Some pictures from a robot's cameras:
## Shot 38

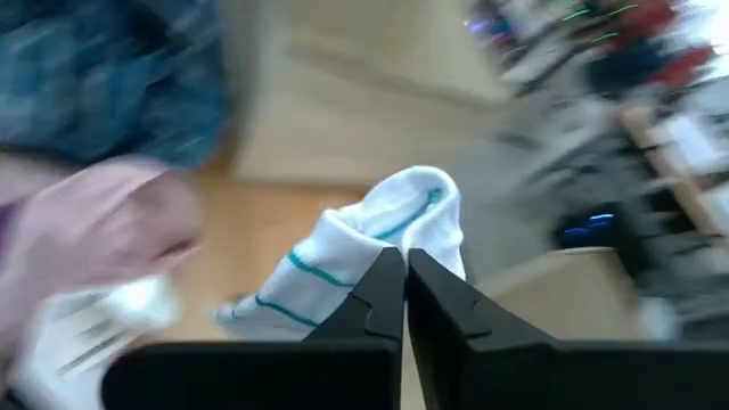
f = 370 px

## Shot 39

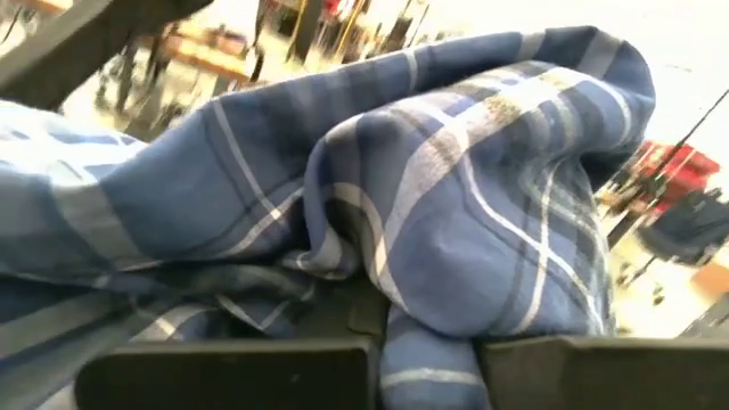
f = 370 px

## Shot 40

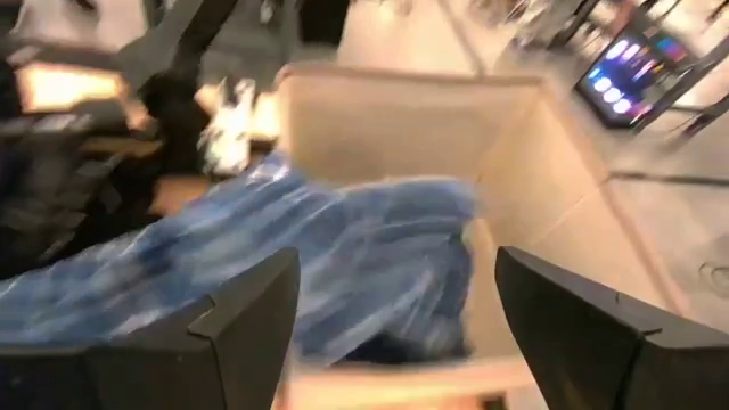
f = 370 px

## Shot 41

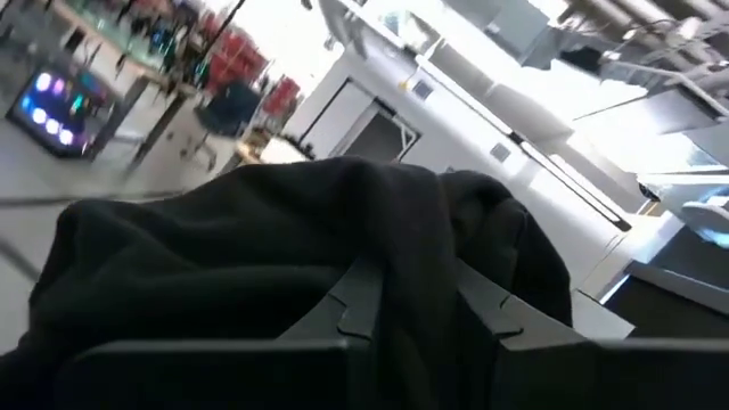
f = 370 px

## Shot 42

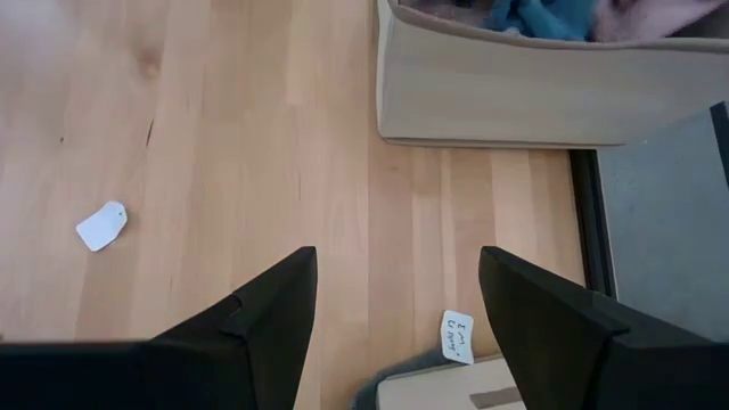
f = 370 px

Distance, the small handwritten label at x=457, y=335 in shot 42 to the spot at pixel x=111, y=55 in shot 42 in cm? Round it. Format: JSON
{"answer_cm": 50}

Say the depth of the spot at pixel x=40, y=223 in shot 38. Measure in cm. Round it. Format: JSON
{"answer_cm": 22}

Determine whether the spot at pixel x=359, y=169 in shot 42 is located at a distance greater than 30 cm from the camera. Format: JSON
{"answer": true}

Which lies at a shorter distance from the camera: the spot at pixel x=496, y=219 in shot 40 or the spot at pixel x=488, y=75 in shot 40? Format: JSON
{"answer": "spot at pixel x=488, y=75 in shot 40"}

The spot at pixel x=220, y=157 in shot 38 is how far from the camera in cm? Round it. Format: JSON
{"answer_cm": 44}

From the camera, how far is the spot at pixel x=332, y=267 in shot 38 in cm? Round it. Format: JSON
{"answer_cm": 11}

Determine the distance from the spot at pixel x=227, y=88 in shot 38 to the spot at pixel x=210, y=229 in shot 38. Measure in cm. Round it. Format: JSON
{"answer_cm": 15}

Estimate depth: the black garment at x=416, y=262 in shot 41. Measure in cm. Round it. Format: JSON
{"answer_cm": 8}

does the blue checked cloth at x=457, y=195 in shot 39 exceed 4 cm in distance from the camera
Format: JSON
{"answer": true}

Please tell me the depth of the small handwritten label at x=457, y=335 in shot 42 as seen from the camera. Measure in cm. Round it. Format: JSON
{"answer_cm": 39}

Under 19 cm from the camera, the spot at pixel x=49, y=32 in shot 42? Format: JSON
{"answer": false}

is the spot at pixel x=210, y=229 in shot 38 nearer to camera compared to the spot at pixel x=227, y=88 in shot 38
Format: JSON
{"answer": false}

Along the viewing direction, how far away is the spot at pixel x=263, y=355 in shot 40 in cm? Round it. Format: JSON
{"answer_cm": 8}

